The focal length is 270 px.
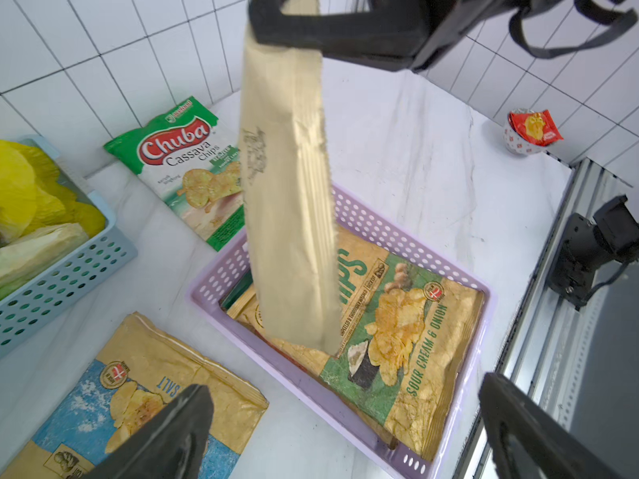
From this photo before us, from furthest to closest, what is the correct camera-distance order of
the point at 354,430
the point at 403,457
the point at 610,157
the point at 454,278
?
1. the point at 610,157
2. the point at 454,278
3. the point at 354,430
4. the point at 403,457

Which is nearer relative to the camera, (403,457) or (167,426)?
(167,426)

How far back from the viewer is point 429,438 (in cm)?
29.8

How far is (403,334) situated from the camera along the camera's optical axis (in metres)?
0.355

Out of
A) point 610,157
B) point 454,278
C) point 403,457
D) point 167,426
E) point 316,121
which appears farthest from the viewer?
point 610,157

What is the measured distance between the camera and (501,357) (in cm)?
41.2

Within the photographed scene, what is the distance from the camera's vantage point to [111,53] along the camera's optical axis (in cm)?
41.0

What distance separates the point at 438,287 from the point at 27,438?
0.527 metres

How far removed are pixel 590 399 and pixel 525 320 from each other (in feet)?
0.430

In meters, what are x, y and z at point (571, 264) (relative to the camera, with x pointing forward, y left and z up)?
(0.482, -0.470, -0.043)

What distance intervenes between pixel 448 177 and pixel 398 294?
31.1 centimetres

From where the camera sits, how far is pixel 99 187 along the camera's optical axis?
0.462 m

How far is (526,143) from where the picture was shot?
56.3 cm

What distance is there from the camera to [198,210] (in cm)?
45.4

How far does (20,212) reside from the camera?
34.4 centimetres

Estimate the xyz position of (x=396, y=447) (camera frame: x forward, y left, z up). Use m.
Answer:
(0.318, -0.093, -0.234)

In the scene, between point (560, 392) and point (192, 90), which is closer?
point (560, 392)

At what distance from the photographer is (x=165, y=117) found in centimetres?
51.4

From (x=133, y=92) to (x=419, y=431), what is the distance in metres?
0.626

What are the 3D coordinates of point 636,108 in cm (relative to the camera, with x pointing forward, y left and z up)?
(51.6, -63.8, 24.9)

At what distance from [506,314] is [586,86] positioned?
497 millimetres

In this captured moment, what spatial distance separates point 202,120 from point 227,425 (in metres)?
0.483

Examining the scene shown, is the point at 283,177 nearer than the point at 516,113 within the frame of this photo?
Yes
